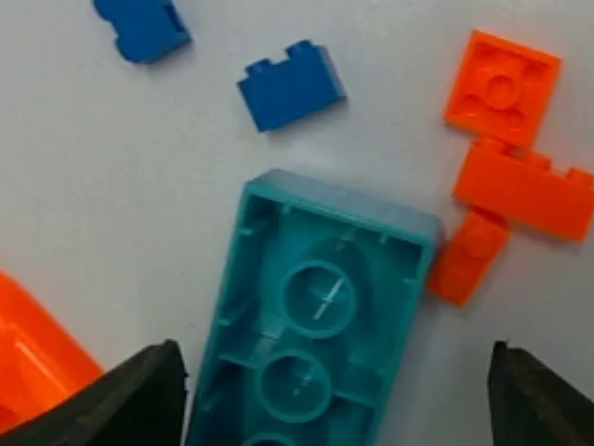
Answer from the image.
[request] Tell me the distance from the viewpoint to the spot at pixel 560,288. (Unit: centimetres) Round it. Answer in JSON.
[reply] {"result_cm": 15}
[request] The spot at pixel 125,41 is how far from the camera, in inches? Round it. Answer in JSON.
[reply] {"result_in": 6}
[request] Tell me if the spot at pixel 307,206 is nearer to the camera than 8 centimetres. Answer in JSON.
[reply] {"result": false}
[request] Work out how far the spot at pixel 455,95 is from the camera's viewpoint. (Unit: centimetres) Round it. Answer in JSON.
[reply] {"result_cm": 14}
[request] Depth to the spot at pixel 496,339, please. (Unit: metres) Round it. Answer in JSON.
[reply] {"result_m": 0.15}
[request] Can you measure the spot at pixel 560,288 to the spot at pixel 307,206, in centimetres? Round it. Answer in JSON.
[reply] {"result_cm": 5}
